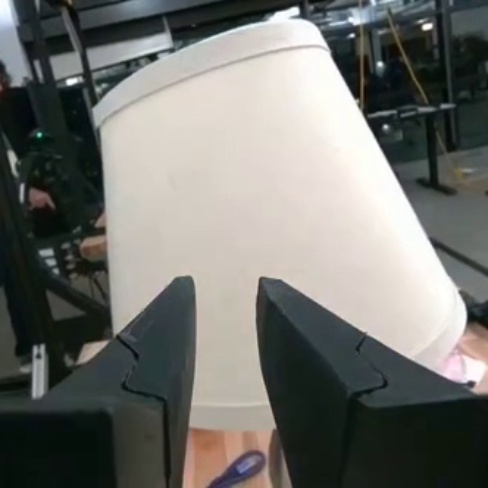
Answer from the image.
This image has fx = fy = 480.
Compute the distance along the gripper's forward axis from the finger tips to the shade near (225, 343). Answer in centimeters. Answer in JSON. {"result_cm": 12.5}
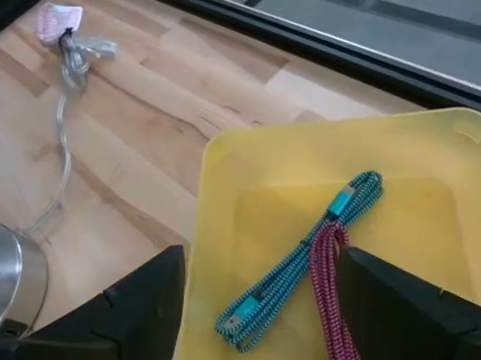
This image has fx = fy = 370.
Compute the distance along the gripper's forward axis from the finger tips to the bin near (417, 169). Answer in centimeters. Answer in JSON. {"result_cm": 18.1}
